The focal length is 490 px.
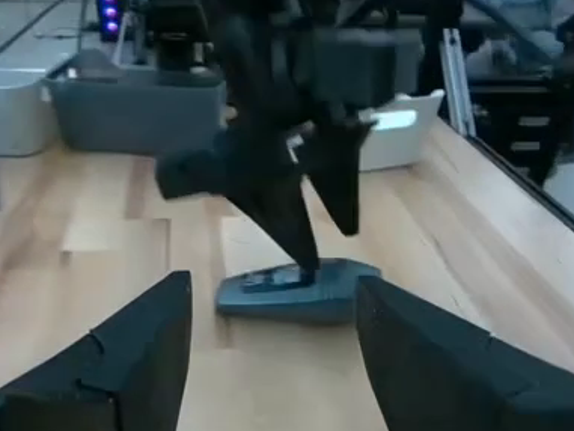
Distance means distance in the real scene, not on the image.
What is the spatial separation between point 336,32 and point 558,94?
0.625m

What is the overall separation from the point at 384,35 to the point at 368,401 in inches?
7.96

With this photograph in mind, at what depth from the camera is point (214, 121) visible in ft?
1.629

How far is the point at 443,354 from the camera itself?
0.074 m

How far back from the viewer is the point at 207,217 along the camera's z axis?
0.436 metres

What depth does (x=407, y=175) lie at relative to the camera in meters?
0.539

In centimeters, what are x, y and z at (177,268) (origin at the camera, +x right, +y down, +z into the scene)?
(-8.6, 4.2, 37.3)

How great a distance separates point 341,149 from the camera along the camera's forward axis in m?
0.324

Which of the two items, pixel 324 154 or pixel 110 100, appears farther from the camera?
pixel 110 100

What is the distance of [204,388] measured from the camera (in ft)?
0.935

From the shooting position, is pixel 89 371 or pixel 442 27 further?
pixel 442 27

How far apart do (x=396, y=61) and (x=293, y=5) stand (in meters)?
0.063

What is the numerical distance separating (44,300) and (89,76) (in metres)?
0.353

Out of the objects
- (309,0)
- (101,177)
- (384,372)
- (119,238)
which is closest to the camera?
(384,372)

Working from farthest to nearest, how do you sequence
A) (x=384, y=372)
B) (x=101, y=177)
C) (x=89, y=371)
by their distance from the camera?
(x=101, y=177)
(x=384, y=372)
(x=89, y=371)

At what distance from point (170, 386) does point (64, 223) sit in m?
0.368

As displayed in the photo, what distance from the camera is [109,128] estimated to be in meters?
0.500

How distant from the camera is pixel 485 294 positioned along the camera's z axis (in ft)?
1.260

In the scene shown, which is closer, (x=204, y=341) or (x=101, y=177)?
(x=204, y=341)

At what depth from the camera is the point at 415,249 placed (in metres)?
0.425

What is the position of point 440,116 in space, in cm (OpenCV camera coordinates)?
(20.9, -13.7, 69.9)

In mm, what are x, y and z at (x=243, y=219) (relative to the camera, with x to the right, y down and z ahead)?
(-41, 3, 439)

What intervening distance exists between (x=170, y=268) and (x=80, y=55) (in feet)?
1.168
